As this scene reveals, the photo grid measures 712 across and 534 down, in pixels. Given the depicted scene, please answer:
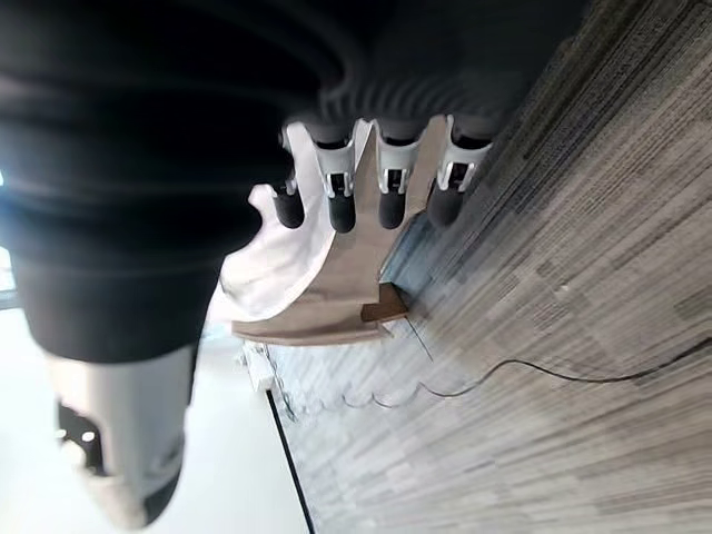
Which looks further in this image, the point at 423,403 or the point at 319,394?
the point at 319,394

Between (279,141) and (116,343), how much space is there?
0.163 ft

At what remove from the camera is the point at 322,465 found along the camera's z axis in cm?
165.4

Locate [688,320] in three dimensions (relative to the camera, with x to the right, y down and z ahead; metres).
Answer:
(0.501, 0.052, 0.503)

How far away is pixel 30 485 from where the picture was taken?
1.572 metres

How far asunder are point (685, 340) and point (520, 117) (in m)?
0.448

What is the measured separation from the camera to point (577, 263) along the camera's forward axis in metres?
0.610

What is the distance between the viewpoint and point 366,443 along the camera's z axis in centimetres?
128.9

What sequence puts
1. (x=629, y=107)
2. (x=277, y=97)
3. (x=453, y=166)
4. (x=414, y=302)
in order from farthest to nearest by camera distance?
1. (x=414, y=302)
2. (x=629, y=107)
3. (x=453, y=166)
4. (x=277, y=97)

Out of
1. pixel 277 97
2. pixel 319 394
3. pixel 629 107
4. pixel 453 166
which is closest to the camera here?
pixel 277 97

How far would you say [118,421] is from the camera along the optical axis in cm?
7.7

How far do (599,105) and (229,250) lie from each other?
695mm

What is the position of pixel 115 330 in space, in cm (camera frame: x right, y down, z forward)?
(-4.2, 0.9, 6.6)

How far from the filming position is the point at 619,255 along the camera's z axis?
0.558m

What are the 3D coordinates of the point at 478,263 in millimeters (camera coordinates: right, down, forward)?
(309, -48, 779)

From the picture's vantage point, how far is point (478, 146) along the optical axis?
11.0 cm

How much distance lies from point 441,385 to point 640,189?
61.5 centimetres

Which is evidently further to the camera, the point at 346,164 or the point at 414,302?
the point at 414,302

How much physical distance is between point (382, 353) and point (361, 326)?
27.3 centimetres

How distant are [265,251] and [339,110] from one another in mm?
443

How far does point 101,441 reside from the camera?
0.078 meters

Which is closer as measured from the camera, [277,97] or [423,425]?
[277,97]

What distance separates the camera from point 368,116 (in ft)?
0.269
